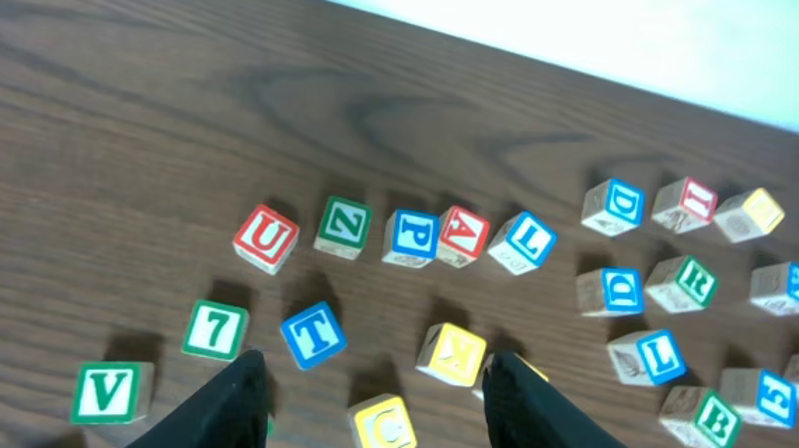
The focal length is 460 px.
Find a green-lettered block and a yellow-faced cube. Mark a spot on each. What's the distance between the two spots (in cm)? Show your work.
Green-lettered block: at (219, 321), depth ≈ 25.8 cm
Yellow-faced cube: at (452, 353), depth ≈ 27.9 cm
Difference in the image plane ≈ 13.8 cm
Depth difference = 27.9 - 25.8 = 2.1 cm
Straight-line distance = sqrt(difference in the image plane^2 + depth difference^2) = sqrt(13.8^2 + 2.1^2) = 14.0 cm
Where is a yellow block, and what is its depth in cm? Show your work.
Location: (764, 210)
Edge pixels: (749, 196), (777, 224)
Size in pixels = sqrt((777 - 749)^2 + (224 - 196)^2) = 40 px
True size ≈ 3.1 cm
Depth = focal length * true size / size in pixels = 460 * 3.1 / 40 = 35.6 cm
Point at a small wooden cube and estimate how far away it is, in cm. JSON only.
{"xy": [698, 417], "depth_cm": 30.0}
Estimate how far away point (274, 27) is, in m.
0.362
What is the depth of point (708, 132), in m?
0.426
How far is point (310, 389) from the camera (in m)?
0.284
